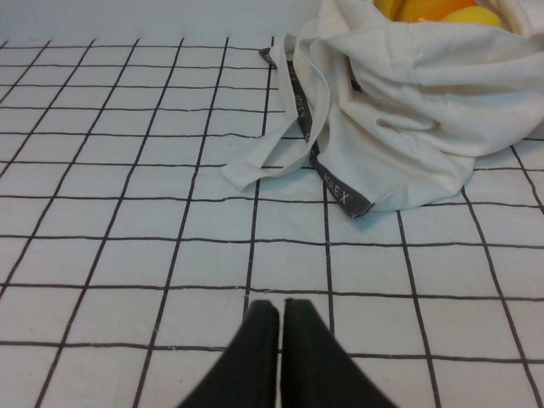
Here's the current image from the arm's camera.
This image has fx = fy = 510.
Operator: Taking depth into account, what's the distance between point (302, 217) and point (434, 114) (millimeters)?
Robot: 118 mm
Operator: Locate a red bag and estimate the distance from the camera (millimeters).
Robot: This photo doesn't show any red bag.
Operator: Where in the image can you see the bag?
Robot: (426, 113)
